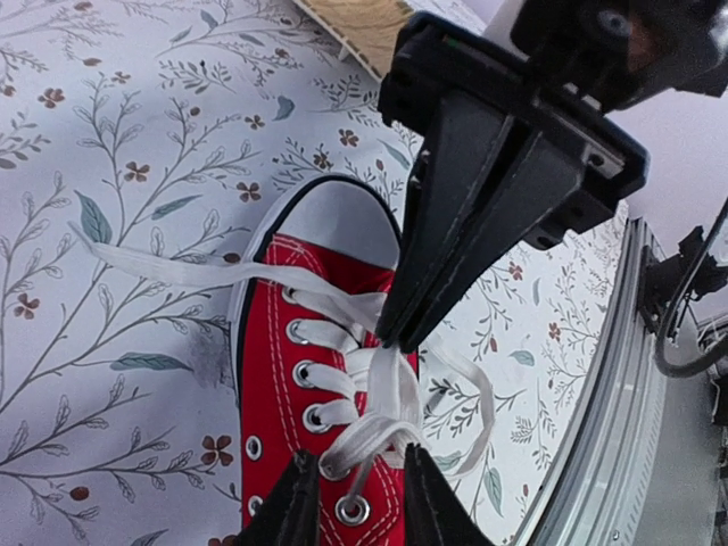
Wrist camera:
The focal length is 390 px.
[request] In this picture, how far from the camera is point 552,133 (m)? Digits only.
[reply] 0.105
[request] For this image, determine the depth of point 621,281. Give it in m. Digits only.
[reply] 0.430
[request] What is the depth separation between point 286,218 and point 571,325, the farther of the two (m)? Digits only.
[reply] 0.159
